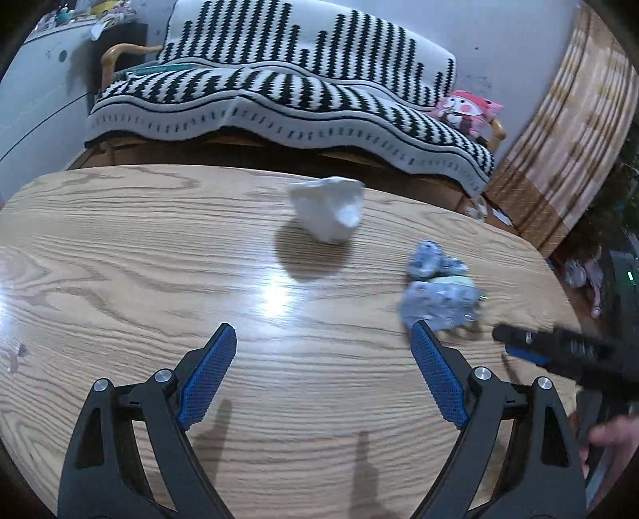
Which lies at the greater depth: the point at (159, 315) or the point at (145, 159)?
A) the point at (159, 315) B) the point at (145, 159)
B
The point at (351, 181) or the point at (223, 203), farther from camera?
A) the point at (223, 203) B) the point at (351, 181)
A
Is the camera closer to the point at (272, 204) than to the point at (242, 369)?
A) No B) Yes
A
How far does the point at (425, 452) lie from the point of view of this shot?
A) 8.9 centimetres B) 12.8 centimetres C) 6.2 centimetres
B
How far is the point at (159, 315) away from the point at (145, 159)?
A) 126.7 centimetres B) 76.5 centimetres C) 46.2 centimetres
B
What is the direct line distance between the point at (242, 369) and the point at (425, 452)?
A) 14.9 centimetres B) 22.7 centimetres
A
